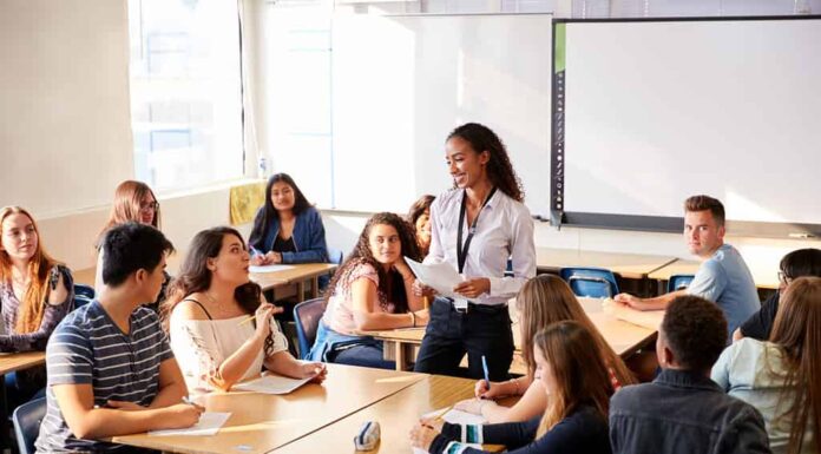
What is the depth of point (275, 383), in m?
4.55
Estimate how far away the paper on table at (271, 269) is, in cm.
775.8
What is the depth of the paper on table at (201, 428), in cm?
398.4
